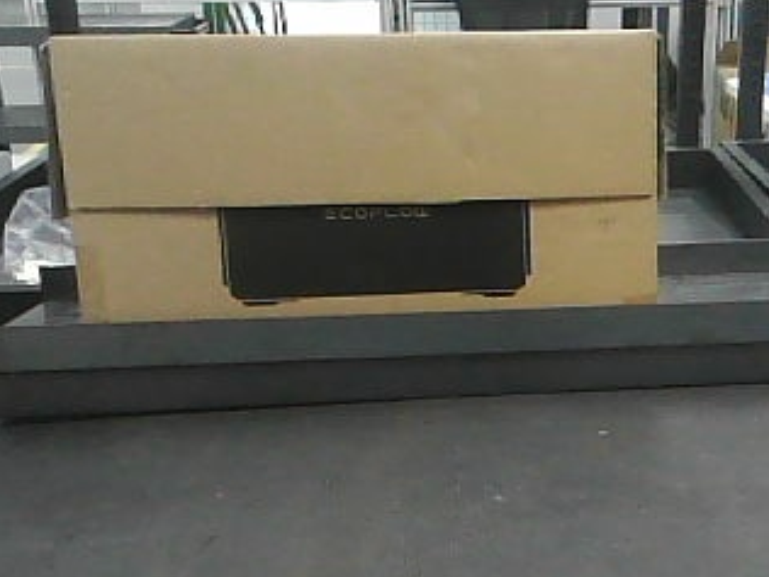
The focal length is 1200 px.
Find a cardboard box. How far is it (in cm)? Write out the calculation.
Position in the image: (436, 171)
Opposite edges: (65, 179), (659, 172)
Span in the image = sqrt((659 - 65)^2 + (179 - 172)^2) = 594 px
Real span: about 45.3 cm
Depth = focal length * real span / span in the image = 1200 * 45.3 / 594 = 91.5 cm
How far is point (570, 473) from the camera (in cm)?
87.5
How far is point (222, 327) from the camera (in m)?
0.931
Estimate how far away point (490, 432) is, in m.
0.932
